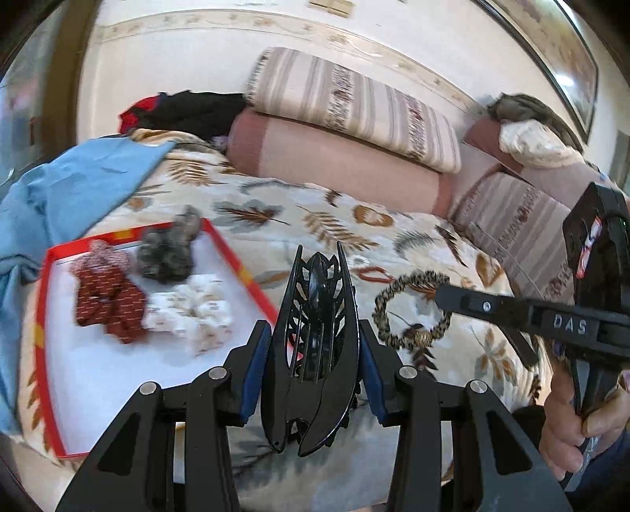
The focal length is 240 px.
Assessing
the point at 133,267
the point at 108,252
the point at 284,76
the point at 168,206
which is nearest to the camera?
the point at 108,252

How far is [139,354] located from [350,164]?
27.83 inches

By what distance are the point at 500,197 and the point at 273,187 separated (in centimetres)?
77.3

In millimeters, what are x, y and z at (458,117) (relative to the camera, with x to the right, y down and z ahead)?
(695, -701, 845)

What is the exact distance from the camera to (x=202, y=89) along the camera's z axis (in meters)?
0.69

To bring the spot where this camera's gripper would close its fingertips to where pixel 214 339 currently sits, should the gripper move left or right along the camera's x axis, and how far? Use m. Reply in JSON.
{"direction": "left", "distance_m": 0.094}

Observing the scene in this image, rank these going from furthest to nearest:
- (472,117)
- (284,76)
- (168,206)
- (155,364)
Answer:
1. (472,117)
2. (284,76)
3. (168,206)
4. (155,364)

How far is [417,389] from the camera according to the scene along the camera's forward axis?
0.219 feet

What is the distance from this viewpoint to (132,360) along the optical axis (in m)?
0.17

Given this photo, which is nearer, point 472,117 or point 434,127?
point 434,127

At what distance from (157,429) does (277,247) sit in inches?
13.69

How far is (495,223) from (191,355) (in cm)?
90.9

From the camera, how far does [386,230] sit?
1.913ft

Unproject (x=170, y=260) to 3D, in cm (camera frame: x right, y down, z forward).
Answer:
(-15.3, -0.4, 22.7)

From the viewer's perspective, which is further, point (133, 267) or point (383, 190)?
point (383, 190)

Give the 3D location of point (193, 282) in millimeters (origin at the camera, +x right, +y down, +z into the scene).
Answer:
(-119, 19, 220)

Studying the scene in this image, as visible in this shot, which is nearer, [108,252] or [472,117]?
[108,252]

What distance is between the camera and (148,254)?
0.773 ft

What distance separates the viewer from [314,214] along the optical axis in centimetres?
52.9

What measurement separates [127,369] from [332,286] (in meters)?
0.20

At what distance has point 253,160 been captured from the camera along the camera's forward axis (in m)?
0.65

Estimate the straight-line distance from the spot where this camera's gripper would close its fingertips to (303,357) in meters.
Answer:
0.03

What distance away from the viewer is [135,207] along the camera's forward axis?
342 millimetres

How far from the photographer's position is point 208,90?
2.285 ft

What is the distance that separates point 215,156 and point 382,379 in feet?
2.33

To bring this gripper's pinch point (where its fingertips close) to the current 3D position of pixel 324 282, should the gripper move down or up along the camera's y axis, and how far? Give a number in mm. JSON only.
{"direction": "up", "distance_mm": 25}

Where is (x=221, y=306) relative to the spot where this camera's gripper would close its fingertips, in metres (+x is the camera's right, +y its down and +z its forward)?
(-0.085, 0.005, 0.082)
